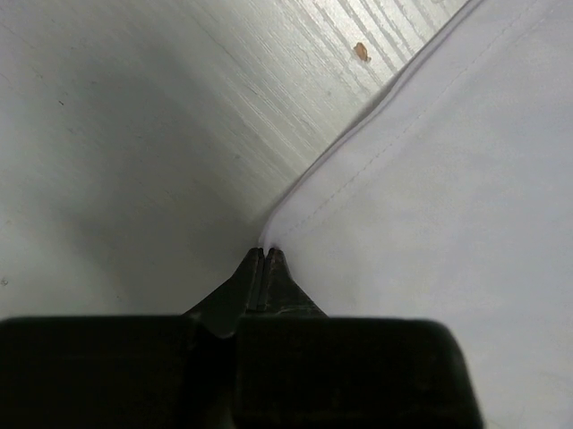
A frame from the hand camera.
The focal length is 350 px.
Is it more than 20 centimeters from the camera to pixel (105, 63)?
no
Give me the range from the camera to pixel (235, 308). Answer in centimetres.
8.4 centimeters
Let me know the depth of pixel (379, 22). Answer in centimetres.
10.9 centimeters
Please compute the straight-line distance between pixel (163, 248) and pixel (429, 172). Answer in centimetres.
11.0 centimeters
